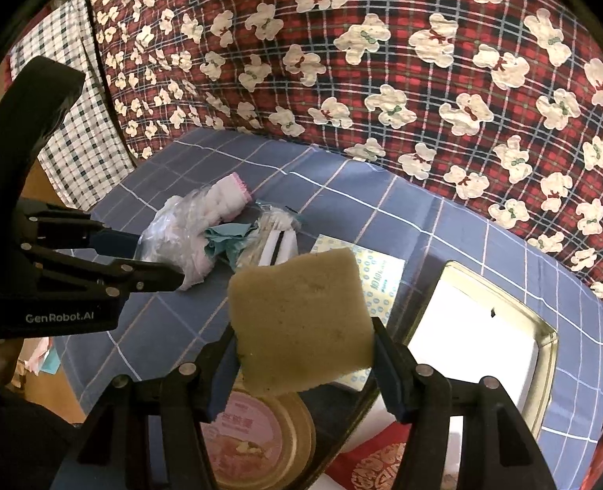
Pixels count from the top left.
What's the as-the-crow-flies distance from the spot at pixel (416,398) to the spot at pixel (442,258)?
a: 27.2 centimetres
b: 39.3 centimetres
a
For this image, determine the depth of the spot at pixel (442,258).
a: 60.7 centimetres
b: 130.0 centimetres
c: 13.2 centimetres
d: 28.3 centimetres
d
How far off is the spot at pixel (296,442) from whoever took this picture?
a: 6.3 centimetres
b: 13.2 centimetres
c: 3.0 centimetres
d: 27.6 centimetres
b
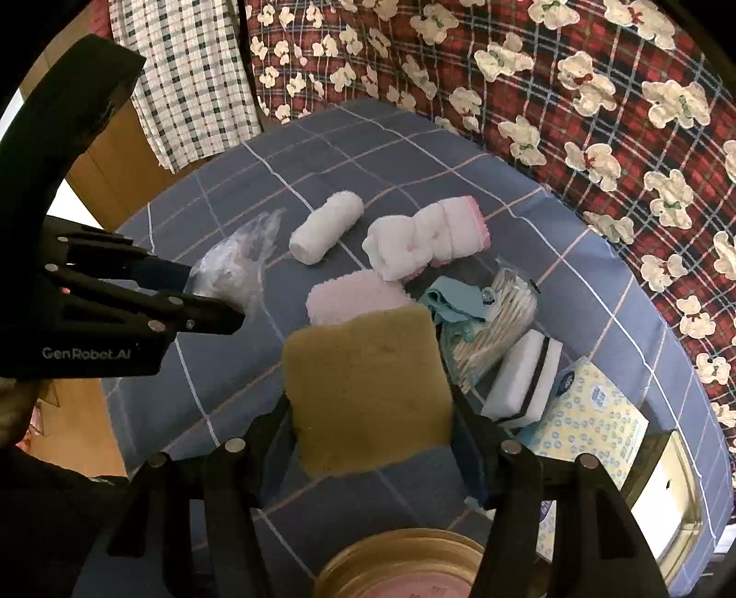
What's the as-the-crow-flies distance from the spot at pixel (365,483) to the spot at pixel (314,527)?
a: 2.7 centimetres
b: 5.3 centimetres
b
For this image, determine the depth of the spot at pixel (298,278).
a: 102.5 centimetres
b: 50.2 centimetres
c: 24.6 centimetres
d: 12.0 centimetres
c
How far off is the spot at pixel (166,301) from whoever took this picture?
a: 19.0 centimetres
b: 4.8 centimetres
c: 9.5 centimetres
c
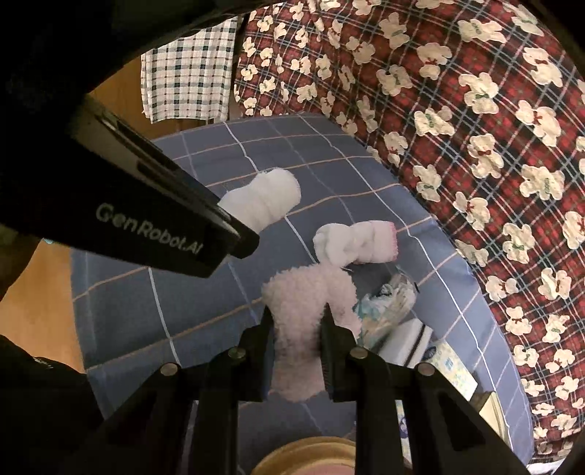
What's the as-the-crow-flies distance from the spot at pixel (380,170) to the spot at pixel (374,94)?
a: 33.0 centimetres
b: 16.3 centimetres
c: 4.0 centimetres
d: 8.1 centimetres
b
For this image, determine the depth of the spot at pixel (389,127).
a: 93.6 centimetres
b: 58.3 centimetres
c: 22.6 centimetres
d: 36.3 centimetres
d
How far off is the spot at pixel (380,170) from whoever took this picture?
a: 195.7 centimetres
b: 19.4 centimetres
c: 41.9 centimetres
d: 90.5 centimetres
c
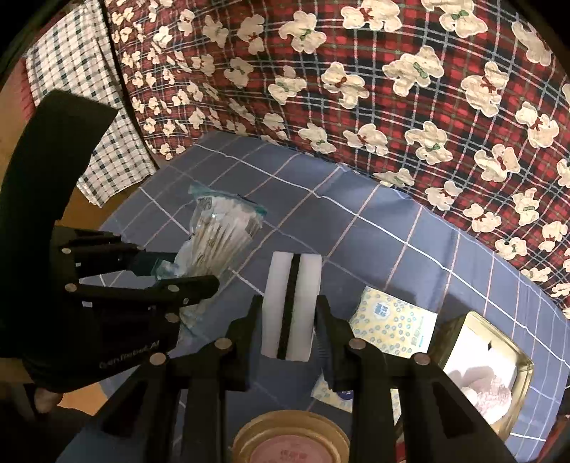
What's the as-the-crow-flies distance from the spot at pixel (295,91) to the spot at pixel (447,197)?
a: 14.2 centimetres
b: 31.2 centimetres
b
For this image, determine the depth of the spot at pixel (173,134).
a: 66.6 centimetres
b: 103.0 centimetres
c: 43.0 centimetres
a
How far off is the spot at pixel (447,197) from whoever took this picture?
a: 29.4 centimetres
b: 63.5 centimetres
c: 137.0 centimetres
a
